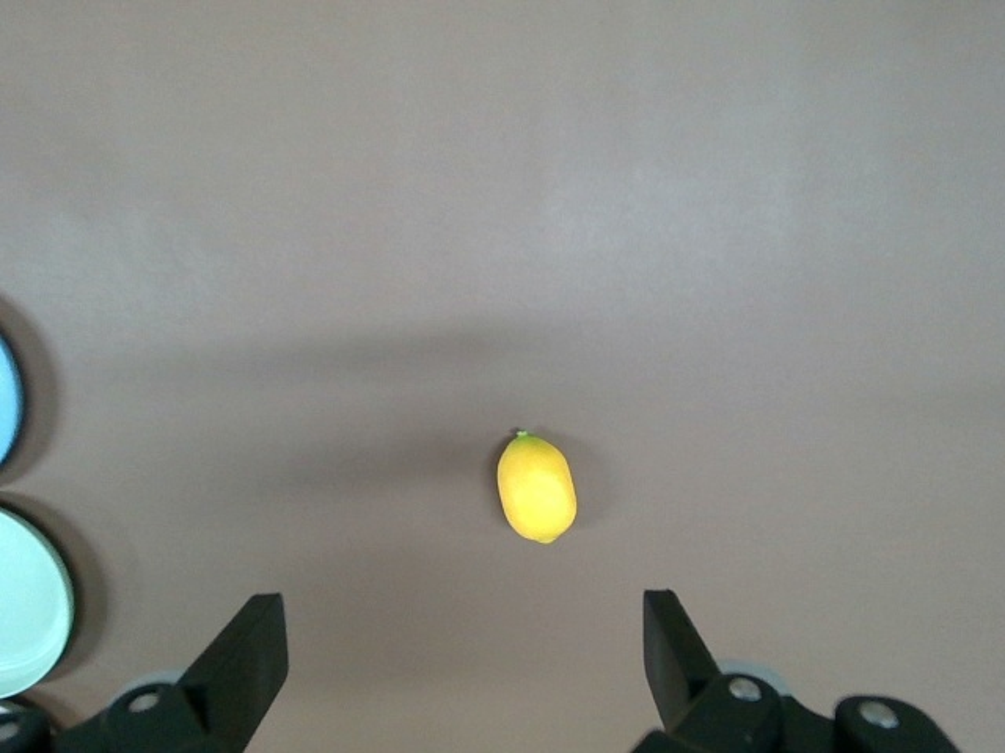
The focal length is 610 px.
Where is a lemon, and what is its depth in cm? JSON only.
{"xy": [536, 477], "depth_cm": 46.4}
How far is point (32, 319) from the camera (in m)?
0.532
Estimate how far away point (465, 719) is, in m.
0.568
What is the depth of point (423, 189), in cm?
49.6
